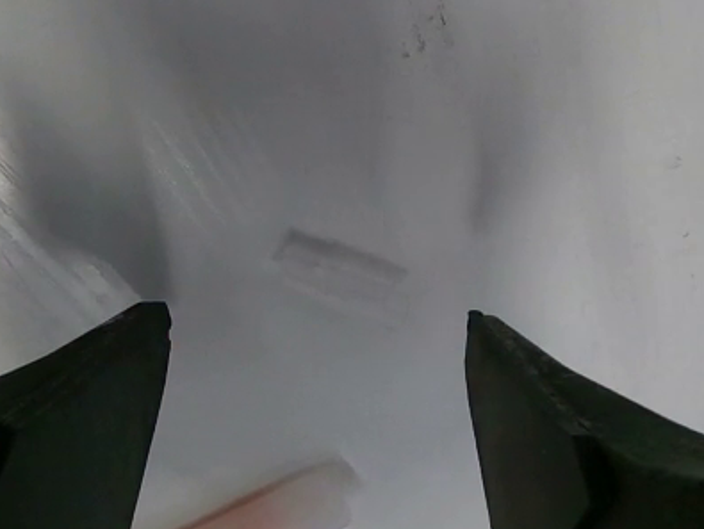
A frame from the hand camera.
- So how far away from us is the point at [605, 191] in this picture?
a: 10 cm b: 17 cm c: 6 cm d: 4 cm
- b: 17 cm
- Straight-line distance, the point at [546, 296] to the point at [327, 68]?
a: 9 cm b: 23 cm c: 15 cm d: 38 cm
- a: 9 cm
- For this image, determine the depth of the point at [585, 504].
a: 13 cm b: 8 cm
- b: 8 cm
